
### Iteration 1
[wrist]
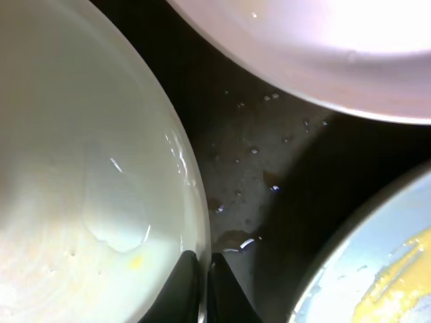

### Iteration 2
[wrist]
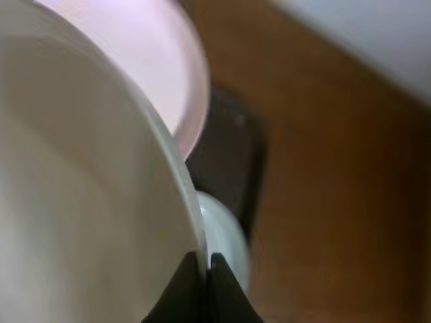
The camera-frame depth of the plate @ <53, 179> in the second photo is 4.5 inches.
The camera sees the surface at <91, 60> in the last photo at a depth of 3.9 inches.
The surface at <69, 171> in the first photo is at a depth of 4.2 inches.
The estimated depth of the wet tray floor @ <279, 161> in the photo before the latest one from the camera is 4.1 inches.
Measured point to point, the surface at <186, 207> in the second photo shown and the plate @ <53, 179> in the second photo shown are 2.2 inches apart.
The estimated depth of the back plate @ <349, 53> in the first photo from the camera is 3.6 inches.
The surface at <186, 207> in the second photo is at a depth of 4.0 inches.
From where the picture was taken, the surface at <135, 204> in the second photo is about 4.2 inches away.
